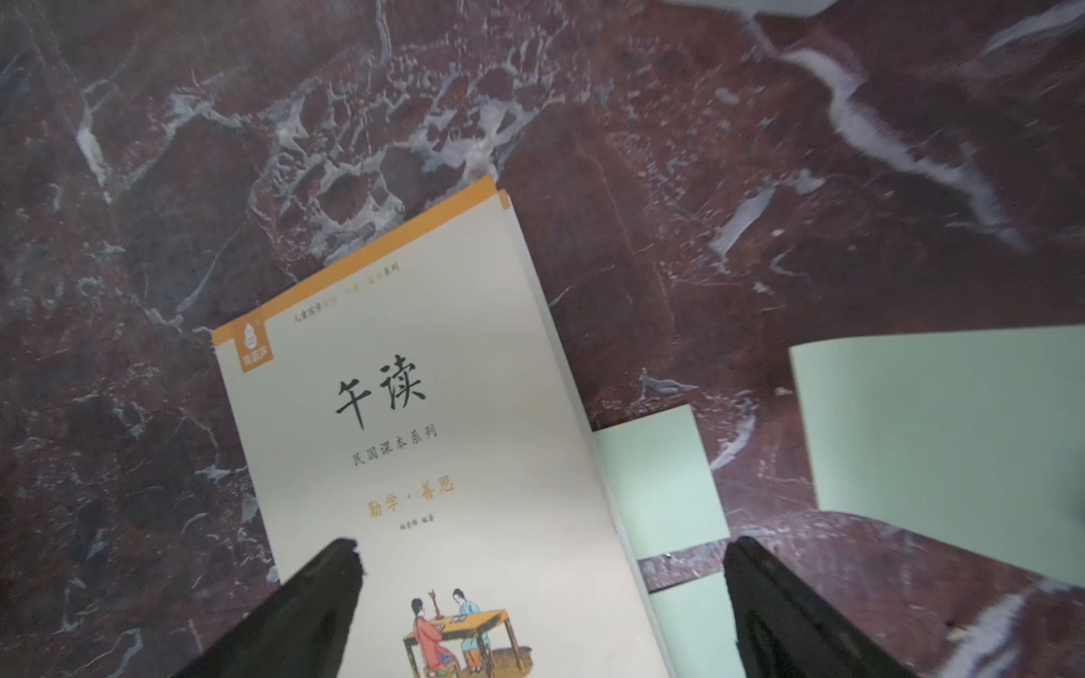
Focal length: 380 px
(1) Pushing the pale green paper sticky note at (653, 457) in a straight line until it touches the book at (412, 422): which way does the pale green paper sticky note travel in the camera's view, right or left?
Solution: Left.
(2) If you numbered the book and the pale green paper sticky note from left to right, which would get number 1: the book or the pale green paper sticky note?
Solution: The book.
